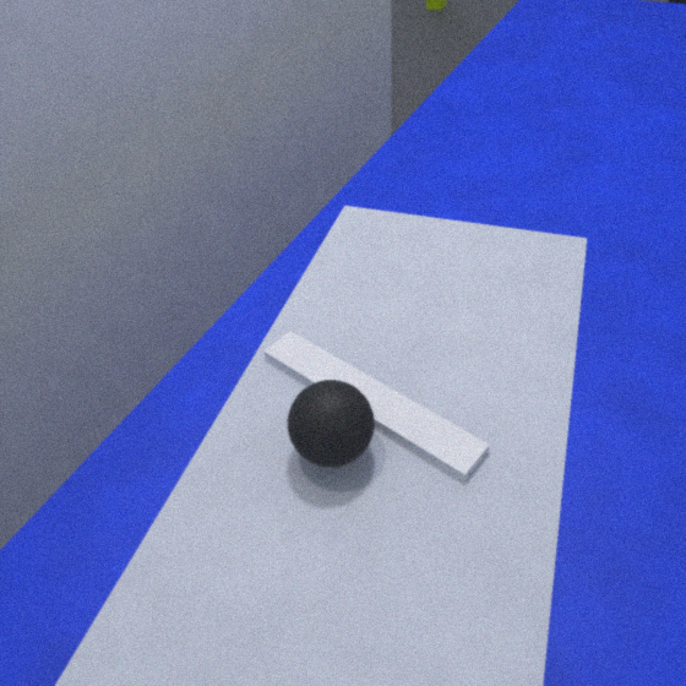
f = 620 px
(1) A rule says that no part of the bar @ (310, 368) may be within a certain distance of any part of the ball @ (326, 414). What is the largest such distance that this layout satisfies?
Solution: 0.5 inches
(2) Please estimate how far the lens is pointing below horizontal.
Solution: 44 degrees
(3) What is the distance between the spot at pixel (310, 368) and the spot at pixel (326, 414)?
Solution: 4.5 inches
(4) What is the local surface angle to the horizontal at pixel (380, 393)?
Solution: 0 degrees
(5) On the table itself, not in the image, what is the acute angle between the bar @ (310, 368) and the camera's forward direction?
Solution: 47 degrees
